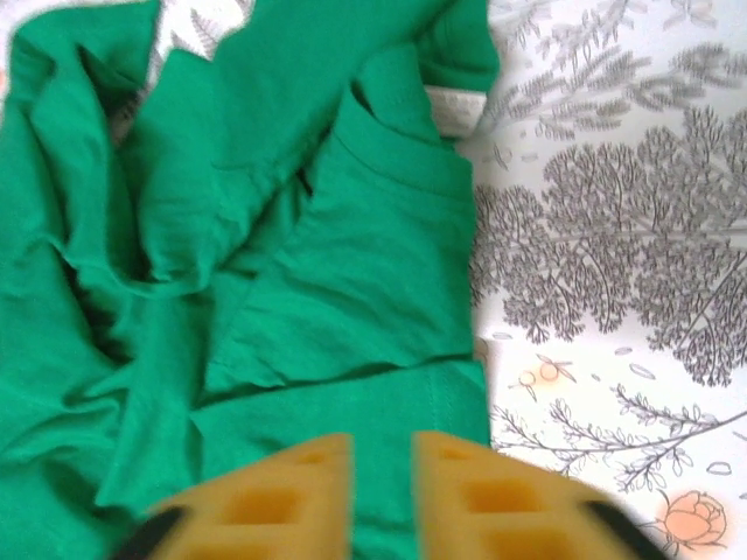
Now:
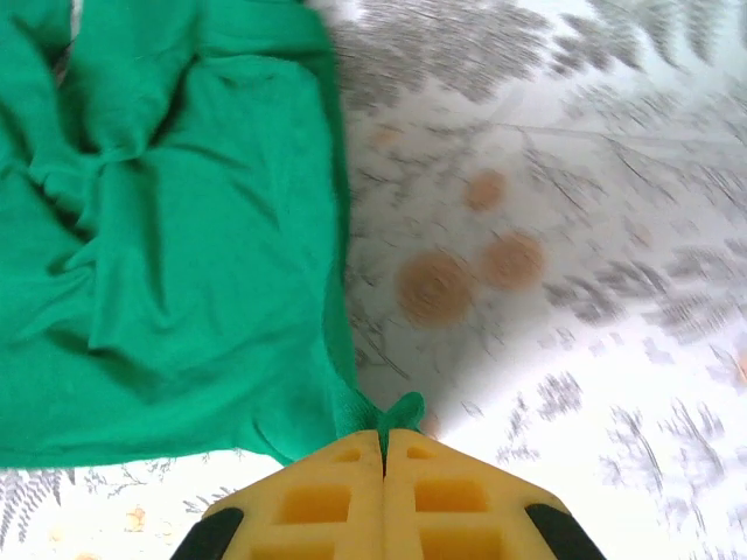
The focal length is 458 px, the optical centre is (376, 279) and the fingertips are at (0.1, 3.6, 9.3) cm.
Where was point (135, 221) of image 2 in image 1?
[184, 368]
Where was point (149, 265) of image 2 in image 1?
[192, 426]
